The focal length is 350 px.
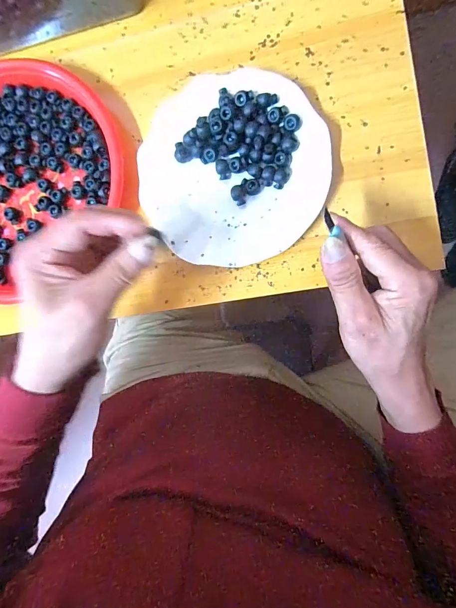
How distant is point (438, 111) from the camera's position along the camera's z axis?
2.632ft

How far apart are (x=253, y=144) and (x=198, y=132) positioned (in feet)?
0.180

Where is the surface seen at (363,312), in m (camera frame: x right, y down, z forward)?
(0.094, 0.006, 0.245)

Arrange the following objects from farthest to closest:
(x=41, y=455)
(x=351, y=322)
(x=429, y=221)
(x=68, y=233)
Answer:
(x=429, y=221)
(x=41, y=455)
(x=351, y=322)
(x=68, y=233)

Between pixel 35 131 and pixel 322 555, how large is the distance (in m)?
0.521

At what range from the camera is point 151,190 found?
0.360 m

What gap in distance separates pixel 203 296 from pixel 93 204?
0.154 m

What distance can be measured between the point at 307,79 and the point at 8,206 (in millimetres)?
348

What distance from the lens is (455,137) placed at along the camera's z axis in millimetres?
807

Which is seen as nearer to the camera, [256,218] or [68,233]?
[68,233]

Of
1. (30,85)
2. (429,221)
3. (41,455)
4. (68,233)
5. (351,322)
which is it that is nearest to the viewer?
(68,233)

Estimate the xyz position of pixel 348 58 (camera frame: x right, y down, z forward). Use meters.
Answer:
(0.118, -0.241, 0.347)

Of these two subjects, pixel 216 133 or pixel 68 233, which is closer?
pixel 68 233

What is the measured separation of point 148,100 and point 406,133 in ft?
0.869

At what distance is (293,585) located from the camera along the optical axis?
1.042ft

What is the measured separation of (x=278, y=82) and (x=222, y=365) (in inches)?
12.76

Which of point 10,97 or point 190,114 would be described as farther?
point 10,97

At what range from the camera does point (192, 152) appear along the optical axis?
1.168 feet

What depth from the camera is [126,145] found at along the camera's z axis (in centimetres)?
36.2

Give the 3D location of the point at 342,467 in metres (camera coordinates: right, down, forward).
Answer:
(0.116, 0.165, 0.357)

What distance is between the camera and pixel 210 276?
37.1cm

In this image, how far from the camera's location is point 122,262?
236mm

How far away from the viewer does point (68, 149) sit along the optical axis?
0.383 m
